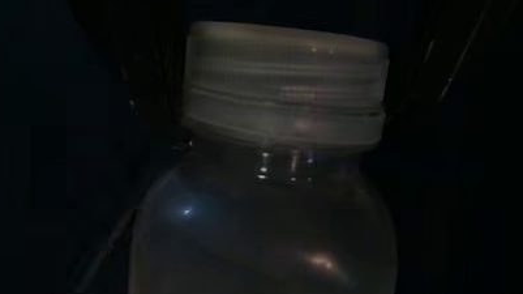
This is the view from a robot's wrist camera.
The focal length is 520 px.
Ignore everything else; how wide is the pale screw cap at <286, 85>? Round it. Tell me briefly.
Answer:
It's about 2 centimetres across.
